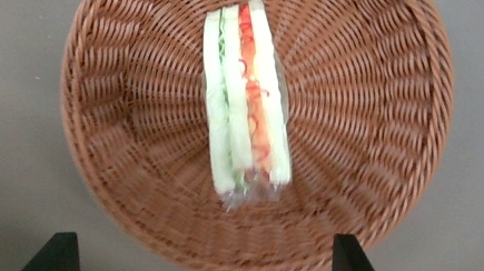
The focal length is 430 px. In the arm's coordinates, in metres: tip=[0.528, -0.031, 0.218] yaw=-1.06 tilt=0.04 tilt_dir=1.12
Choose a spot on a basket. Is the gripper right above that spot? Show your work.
Basket: at (361, 108)
Going straight down, the gripper lands at: (223, 166)
Offset right in the picture: about 0.110 m
Offset up in the picture: about 0.019 m
Picture right, in the arm's axes = (cos(yaw), sin(yaw)) = (cos(-1.06), sin(-1.06)) = (0.489, -0.872)
Picture up, in the arm's axes = (-sin(yaw), cos(yaw)) = (0.872, 0.489)
Move = offset right * picture right + offset up * picture up = 0.110 * (0.489, -0.872) + 0.019 * (0.872, 0.489) = (0.070, -0.087) m
New position = tip + move = (0.528, -0.031) + (0.070, -0.087) = (0.598, -0.118) m
Length of the move = sqrt(0.070^2 + (-0.087)^2) = 0.112 m
Lined up (within 0.02 m)? 0.112 >= 0.02, so no
